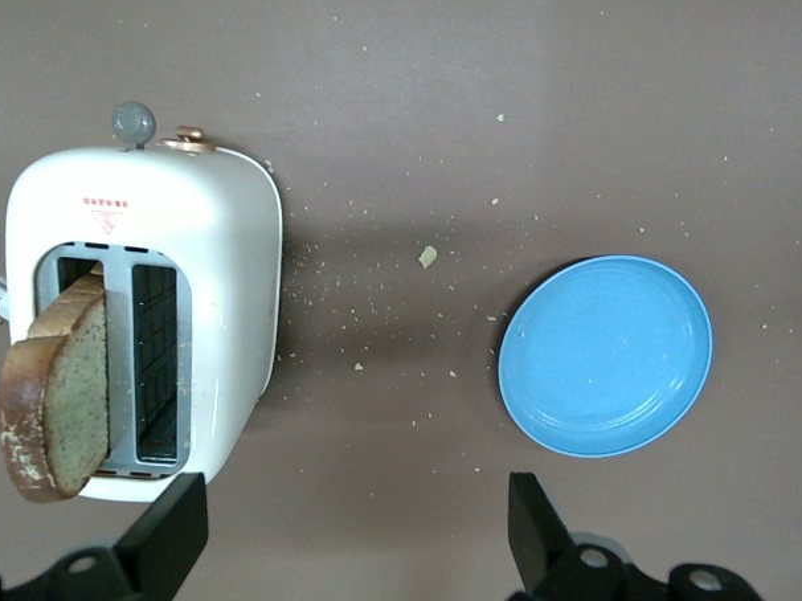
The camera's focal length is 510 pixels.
Question: Would the centre of the photo get closer to the toaster if the toaster were nudged slightly rightward?
Answer: yes

Question: Where should a highlight box go to cover the toaster, left or right?
Answer: left

Question: Sliding the blue plate at column 606, row 352 straight sideways out of the frame, which way is the longer trip, right or left?
Answer: left

